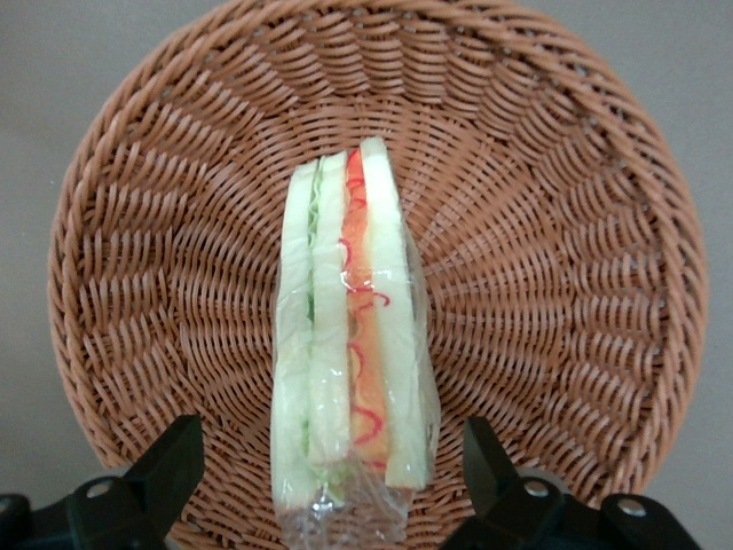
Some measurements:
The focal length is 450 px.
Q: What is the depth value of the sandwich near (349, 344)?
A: about 14.4 centimeters
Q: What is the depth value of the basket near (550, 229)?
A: about 22.3 centimeters
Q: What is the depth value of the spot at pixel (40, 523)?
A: about 10.1 centimeters
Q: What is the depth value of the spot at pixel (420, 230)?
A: about 22.7 centimeters
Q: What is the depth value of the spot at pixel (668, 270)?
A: about 17.9 centimeters
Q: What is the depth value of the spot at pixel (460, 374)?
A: about 23.8 centimeters
